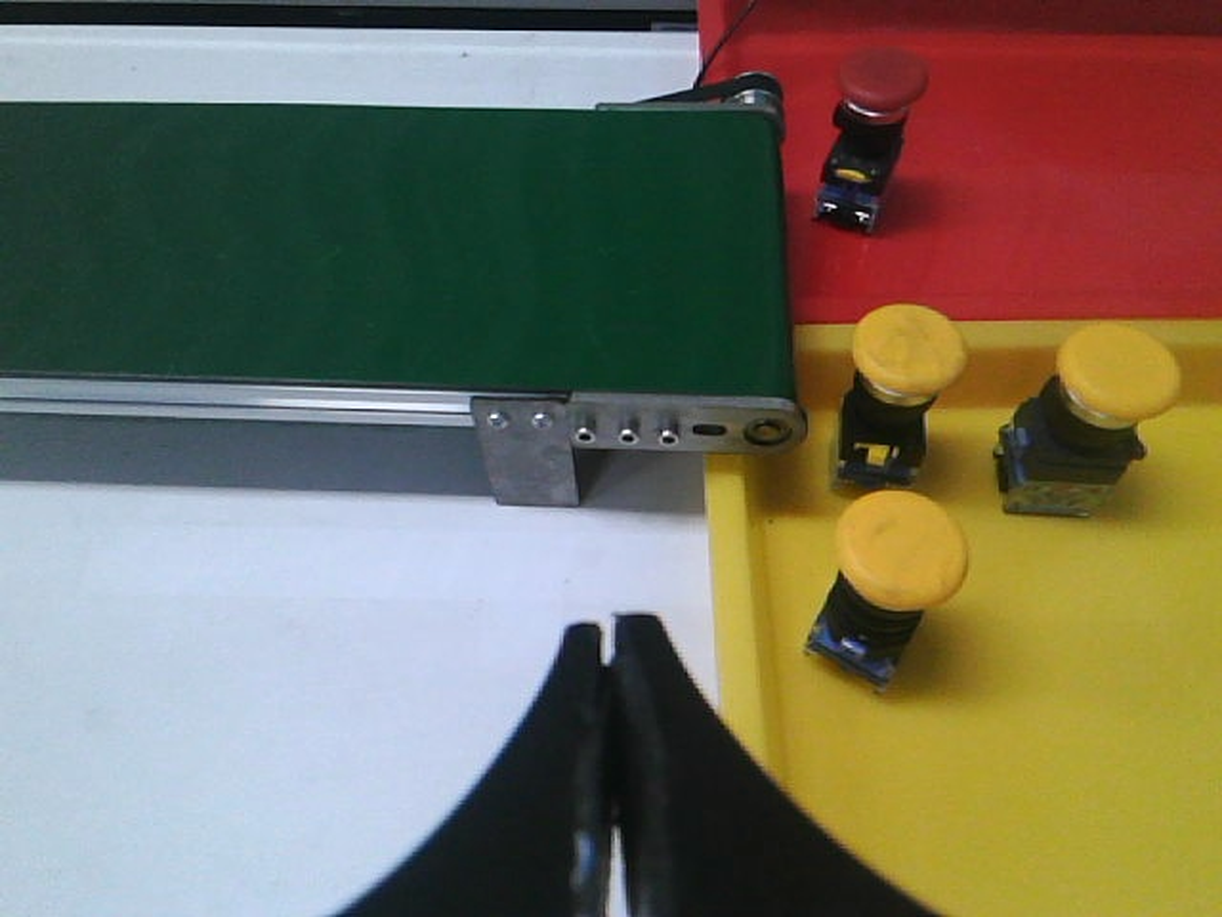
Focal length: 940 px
Estimate the real-world distance between the yellow cap @ (902,553) and the yellow tray @ (1033,772).
~100 mm
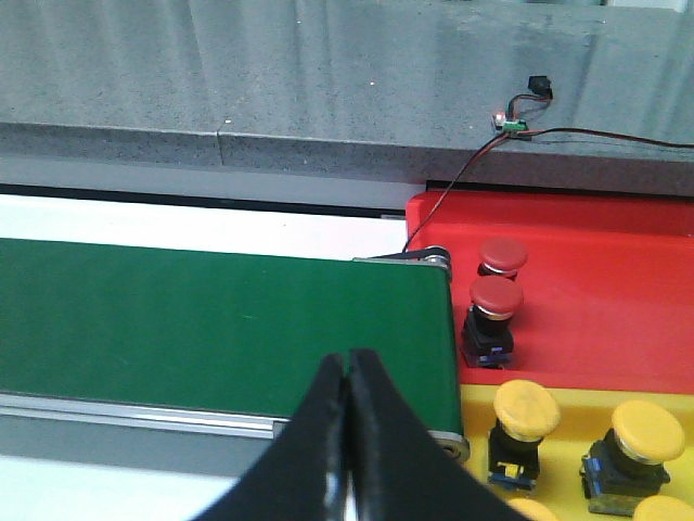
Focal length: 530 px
Estimate the real-world distance between the yellow cap @ (648,433) and the red tray @ (603,320).
~189 mm
